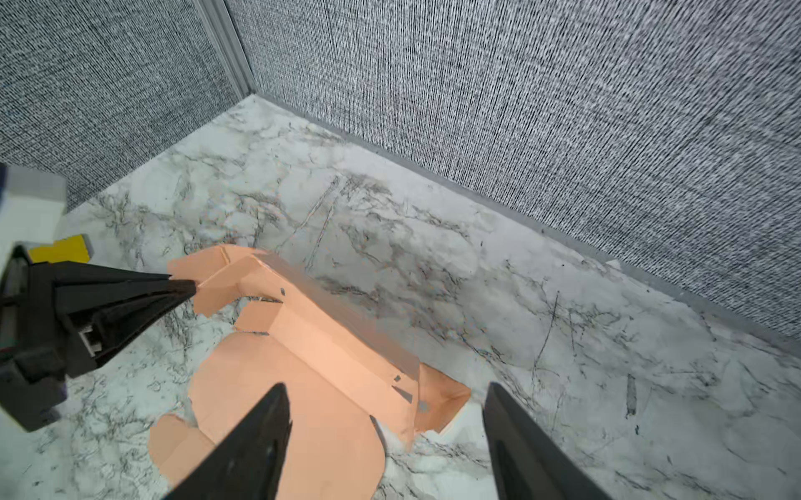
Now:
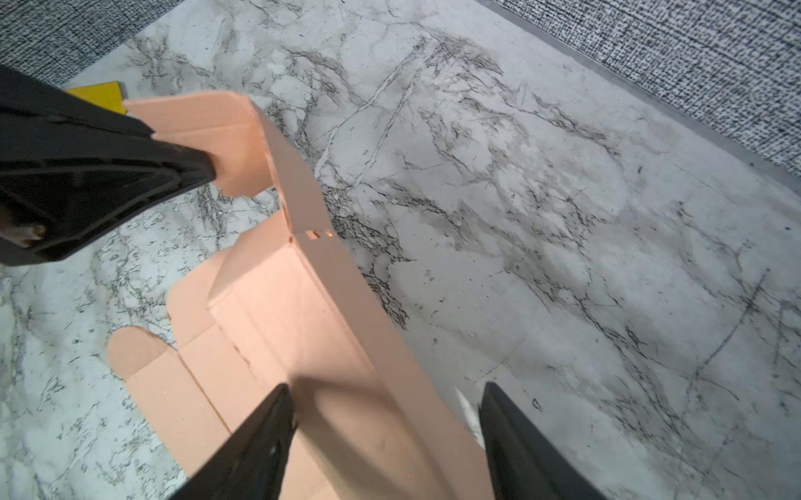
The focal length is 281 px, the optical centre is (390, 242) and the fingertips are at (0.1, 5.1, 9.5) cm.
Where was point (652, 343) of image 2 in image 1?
[507, 353]
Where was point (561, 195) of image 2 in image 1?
[439, 267]
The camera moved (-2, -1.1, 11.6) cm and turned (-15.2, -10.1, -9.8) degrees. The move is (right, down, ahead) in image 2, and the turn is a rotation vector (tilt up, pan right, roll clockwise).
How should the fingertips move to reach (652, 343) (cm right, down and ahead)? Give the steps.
In image 1: (507, 353)
Lens distortion: small
Without the rotation = (507, 353) rotated by (15.2, 10.1, 9.8) degrees = (543, 301)
Shift in x = 543 - 652 = -109 px
Pixels from centre = 543 - 390 = 153 px
Depth = (focal length * move right - pixels from centre * move ahead) / shift = (281 * (-2) - 153 * 11.6) / (-109) = (-562 - 1774.8) / (-109) = -2336.8 / (-109) = 21.4 cm
Right of the camera: about 20.1 cm
Down from the camera: about 7.2 cm
From the fingertips = (right, down, depth) - fingertips = (20.1, 7.2, 21.4) - (0.1, 5.1, 9.5) = (20.0, 2.1, 11.9) cm
Would the fingertips close on that exact spot? no
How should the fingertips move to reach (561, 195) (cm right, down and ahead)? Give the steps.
In image 1: (439, 267)
Lens distortion: small
Without the rotation = (439, 267) rotated by (15.2, 10.1, 9.8) degrees = (494, 204)
Shift in x = 494 - 561 = -67 px
Pixels from centre = 494 - 390 = 104 px
Depth = (focal length * move right - pixels from centre * move ahead) / shift = (281 * (-2) - 104 * 11.6) / (-67) = (-562 - 1206.4) / (-67) = -1768.4 / (-67) = 26.4 cm
Right of the camera: about 16.1 cm
Down from the camera: about -4.2 cm
From the fingertips = (right, down, depth) - fingertips = (16.1, -4.2, 26.4) - (0.1, 5.1, 9.5) = (16.0, -9.3, 16.9) cm
Would the fingertips close on that exact spot? no
